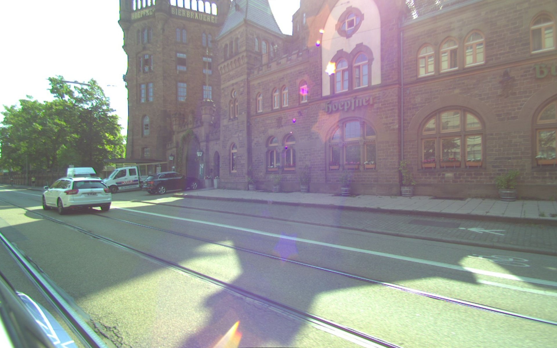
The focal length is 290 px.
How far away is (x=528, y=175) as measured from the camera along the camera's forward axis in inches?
427

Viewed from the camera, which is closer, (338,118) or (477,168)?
(477,168)

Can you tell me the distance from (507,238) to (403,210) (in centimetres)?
348

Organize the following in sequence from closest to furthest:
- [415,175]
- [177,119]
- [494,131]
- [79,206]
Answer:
[79,206] < [494,131] < [415,175] < [177,119]

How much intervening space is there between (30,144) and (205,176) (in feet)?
132

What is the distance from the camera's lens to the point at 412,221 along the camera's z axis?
8.91m

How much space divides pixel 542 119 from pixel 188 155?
102 ft

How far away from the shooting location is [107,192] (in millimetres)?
11276

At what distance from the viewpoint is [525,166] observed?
35.8ft

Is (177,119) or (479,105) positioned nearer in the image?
(479,105)

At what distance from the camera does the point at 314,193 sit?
651 inches

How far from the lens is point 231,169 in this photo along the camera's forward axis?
73.5 feet

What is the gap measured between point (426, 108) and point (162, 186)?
18.5 metres

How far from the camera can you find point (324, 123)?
638 inches

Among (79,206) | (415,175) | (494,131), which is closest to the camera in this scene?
(79,206)

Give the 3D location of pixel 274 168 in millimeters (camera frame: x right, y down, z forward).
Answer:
(54, -276, 19417)

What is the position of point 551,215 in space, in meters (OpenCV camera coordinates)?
(7.53, 1.13, 7.87)

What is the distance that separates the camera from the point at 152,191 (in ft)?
71.5

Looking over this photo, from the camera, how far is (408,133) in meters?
13.6

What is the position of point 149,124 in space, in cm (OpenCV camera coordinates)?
(-1461, -548, 3392)

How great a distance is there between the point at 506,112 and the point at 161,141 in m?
30.9

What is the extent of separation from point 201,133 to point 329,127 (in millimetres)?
14288

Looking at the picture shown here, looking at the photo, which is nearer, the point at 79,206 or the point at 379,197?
the point at 79,206
